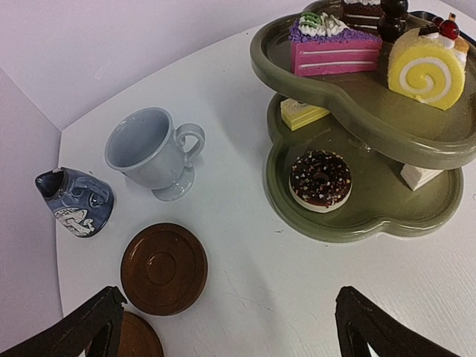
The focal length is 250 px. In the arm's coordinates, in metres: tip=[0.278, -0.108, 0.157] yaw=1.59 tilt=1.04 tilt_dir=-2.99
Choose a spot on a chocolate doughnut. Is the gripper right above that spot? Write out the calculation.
Chocolate doughnut: at (320, 178)
Spot straight below the gripper: (267, 314)
Error right in the image ≈ 0.064 m
Error up in the image ≈ 0.125 m
Image right, in the arm's axes = (cos(yaw), sin(yaw)) = (cos(1.59), sin(1.59)) = (-0.019, 1.000)
Image up, in the arm's axes = (-sin(yaw), cos(yaw)) = (-1.000, -0.019)
Move = error right × image right + error up × image up = 0.064 × (-0.019, 1.000) + 0.125 × (-1.000, -0.019) = (-0.126, 0.062) m
Goal = tip + move = (0.278, -0.108) + (-0.126, 0.062) = (0.152, -0.046) m
Length of the move = √((-0.126)² + 0.062²) = 0.140 m
Lined up (within 0.02 m)? 0.140 ≥ 0.02, so no
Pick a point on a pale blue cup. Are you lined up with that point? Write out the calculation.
Pale blue cup: at (144, 146)
Spot straight below the gripper: (267, 314)
Error right in the image ≈ -0.135 m
Error up in the image ≈ 0.191 m
Image right, in the arm's axes = (cos(yaw), sin(yaw)) = (cos(1.59), sin(1.59)) = (-0.019, 1.000)
Image up, in the arm's axes = (-sin(yaw), cos(yaw)) = (-1.000, -0.019)
Move = error right × image right + error up × image up = -0.135 × (-0.019, 1.000) + 0.191 × (-1.000, -0.019) = (-0.188, -0.139) m
Goal = tip + move = (0.278, -0.108) + (-0.188, -0.139) = (0.090, -0.247) m
Length of the move = √((-0.188)² + (-0.139)²) = 0.234 m
Lined up (within 0.02 m)? 0.234 ≥ 0.02, so no
